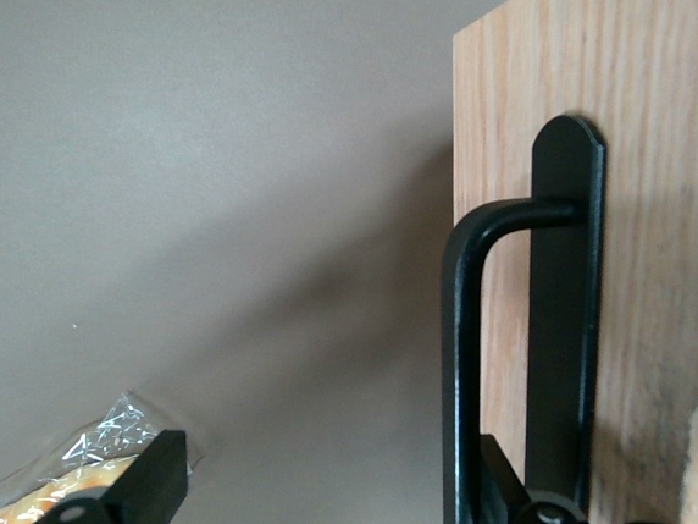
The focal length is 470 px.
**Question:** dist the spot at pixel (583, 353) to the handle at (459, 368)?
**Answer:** roughly 3.6 cm

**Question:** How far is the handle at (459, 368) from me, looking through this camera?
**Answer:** roughly 11.8 cm

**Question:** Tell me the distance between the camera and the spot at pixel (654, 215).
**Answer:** roughly 10.4 cm

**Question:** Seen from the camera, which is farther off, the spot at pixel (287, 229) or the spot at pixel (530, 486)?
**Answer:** the spot at pixel (287, 229)

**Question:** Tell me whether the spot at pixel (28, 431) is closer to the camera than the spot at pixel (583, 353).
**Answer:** no

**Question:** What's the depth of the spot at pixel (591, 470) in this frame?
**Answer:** roughly 12.9 cm

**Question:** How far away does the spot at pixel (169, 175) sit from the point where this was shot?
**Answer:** roughly 32.9 cm

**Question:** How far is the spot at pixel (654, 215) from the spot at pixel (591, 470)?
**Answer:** roughly 7.3 cm

